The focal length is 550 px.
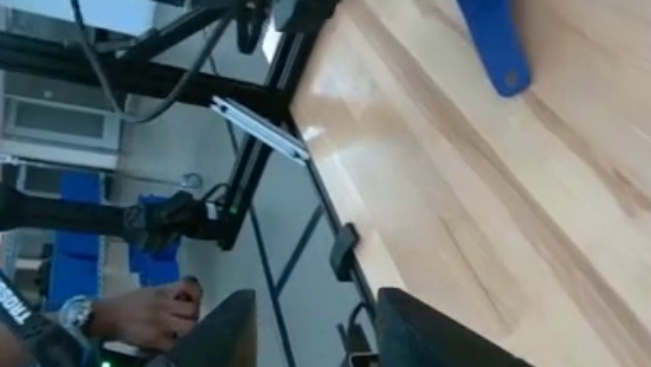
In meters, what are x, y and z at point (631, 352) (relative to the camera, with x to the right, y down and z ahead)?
(0.156, 0.088, 0.294)

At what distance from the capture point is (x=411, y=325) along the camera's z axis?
0.284ft

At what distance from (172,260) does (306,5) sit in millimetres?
3424

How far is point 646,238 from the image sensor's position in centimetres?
29.7

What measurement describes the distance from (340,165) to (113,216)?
0.401m

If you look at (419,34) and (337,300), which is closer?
(419,34)

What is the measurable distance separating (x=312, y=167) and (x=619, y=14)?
1.260ft

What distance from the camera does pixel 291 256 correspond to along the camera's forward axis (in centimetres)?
248.1

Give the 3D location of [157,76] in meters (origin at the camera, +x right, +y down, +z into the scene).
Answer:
(-0.209, -0.131, 0.660)

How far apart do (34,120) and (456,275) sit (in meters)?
4.615

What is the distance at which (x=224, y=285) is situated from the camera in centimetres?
323.4

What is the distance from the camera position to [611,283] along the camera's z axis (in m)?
0.310

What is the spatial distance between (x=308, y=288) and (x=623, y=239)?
2036mm

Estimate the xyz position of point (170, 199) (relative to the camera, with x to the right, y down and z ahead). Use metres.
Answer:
(-0.244, 0.025, 0.832)

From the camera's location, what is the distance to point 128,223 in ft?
2.627

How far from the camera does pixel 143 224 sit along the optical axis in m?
0.799

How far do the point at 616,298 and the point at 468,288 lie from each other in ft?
0.367

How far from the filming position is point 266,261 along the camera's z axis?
8.975 ft

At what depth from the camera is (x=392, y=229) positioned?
49.7 centimetres

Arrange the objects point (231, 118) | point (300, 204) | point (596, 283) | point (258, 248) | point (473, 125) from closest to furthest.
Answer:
point (596, 283), point (473, 125), point (231, 118), point (300, 204), point (258, 248)

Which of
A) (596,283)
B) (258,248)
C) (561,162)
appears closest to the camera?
(596,283)

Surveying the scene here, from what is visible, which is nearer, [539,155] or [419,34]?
[539,155]

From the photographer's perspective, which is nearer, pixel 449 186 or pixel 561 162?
pixel 561 162
